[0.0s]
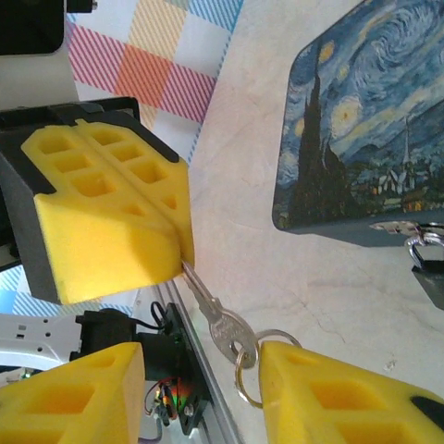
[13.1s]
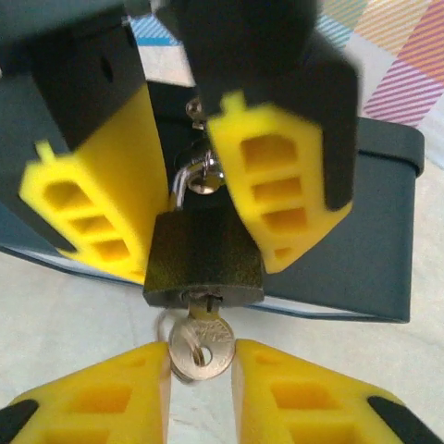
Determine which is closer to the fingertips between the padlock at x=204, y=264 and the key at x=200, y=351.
That's the key.
